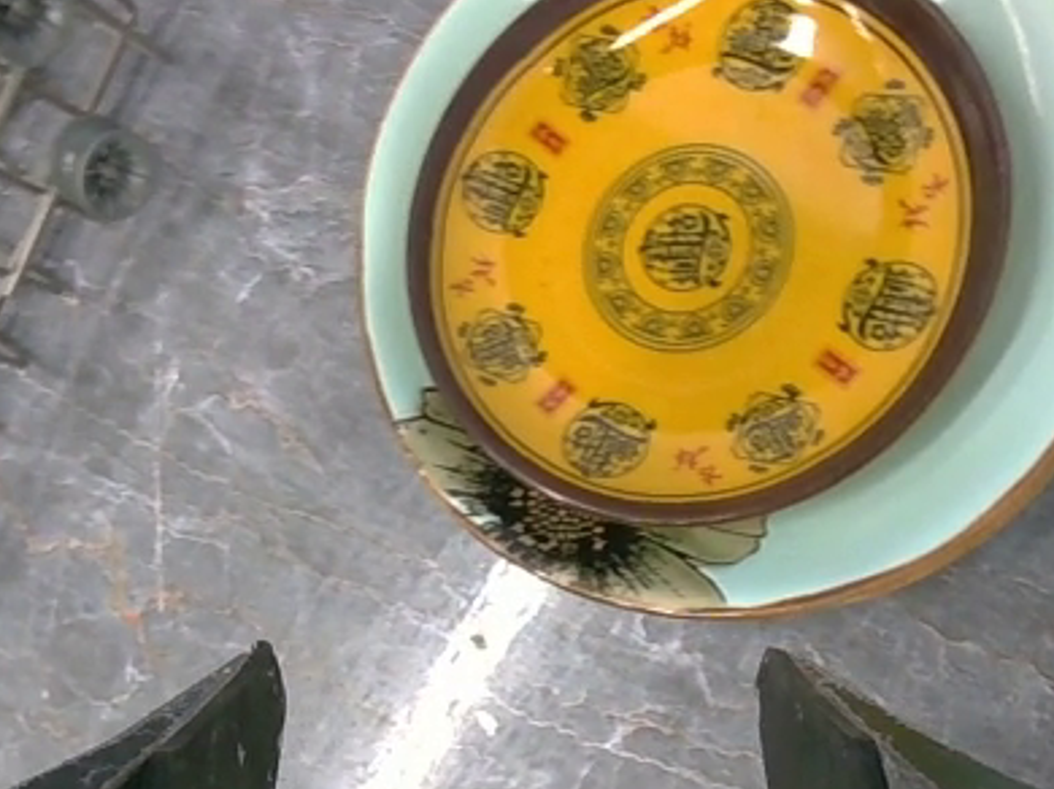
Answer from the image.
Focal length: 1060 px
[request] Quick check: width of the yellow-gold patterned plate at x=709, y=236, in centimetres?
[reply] 15.0
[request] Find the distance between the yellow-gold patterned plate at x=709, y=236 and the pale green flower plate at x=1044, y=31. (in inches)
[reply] 3.5
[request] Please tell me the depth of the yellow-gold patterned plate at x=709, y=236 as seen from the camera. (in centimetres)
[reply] 27.3
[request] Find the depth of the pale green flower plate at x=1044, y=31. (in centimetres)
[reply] 24.2
